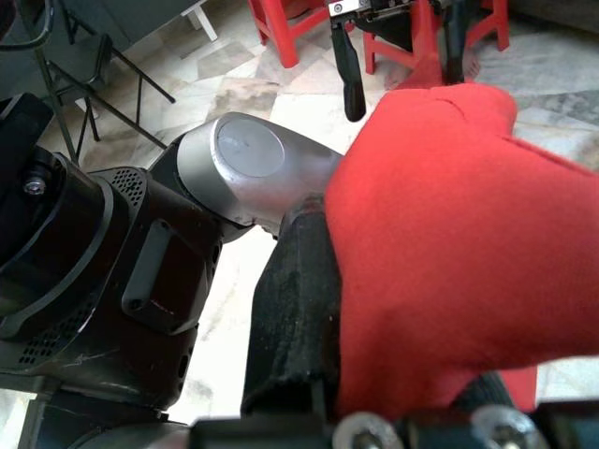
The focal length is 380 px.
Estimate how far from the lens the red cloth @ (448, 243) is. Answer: Maybe 7.3 cm.
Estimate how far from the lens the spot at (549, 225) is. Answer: Maybe 6.7 cm.
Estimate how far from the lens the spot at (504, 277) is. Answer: Maybe 6.9 cm.
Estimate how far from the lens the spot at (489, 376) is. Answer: Maybe 7.5 cm.
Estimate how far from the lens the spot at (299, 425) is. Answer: Maybe 6.1 cm.
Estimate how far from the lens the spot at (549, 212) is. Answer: Maybe 6.8 cm.
